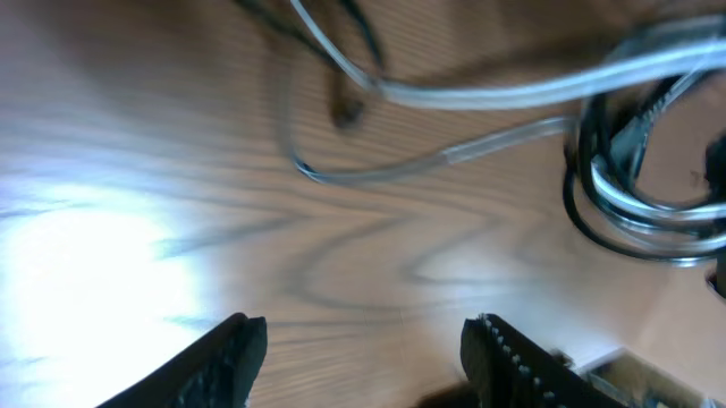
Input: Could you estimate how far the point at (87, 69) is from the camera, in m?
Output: 0.14 metres
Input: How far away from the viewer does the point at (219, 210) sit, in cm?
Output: 19 centimetres
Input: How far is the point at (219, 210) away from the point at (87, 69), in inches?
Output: 3 inches
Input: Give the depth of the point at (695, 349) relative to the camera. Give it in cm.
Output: 75 centimetres
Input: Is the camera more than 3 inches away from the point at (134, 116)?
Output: yes
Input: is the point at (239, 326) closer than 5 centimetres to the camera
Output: no
